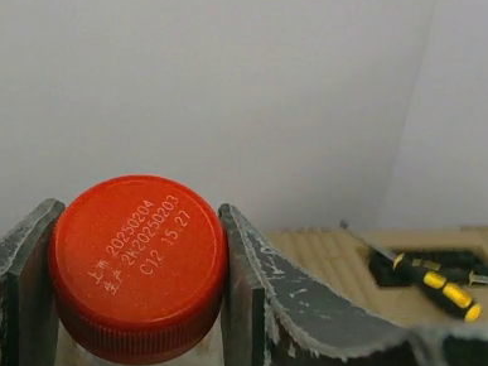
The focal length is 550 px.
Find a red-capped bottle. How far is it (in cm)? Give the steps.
Location: (138, 241)
Edge pixels: (60, 313), (217, 311)
Size in pixels = √((217 − 60)² + (313 − 311)²) = 157 px
True size ≈ 3.1 cm
Distance from the camera = focal length × true size ÷ size in pixels = 550 × 3.1 ÷ 157 = 10.9 cm
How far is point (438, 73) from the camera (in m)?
0.804
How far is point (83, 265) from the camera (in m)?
0.109
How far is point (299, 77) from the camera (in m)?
0.659
